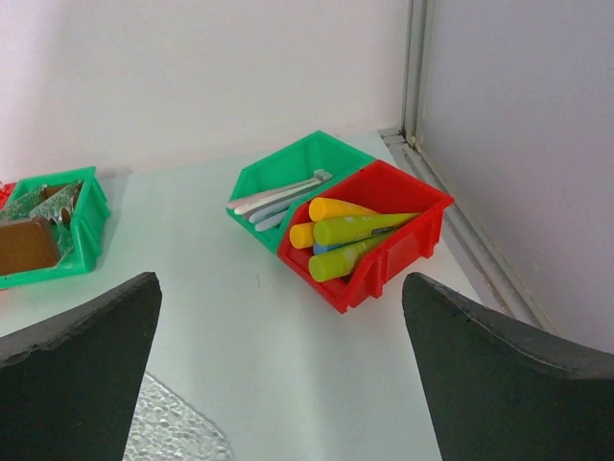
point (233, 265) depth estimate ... 53.8 cm.
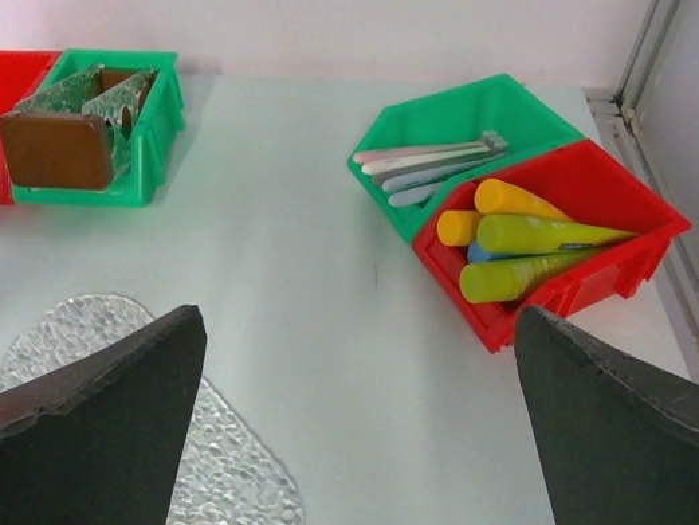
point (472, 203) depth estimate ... 46.6 cm.
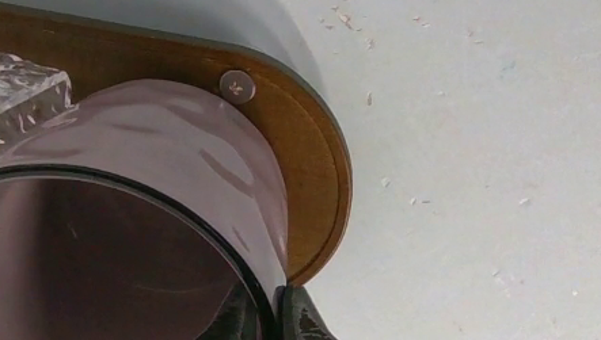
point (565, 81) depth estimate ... 20.8 cm.
